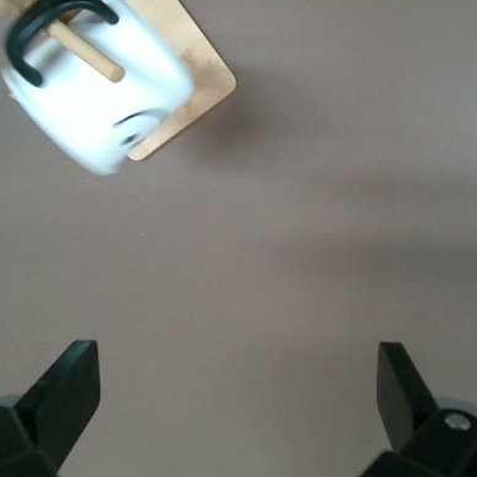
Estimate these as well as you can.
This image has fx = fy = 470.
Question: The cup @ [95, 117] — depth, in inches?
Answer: about 11.1 inches

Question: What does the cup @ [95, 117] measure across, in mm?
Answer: about 96 millimetres

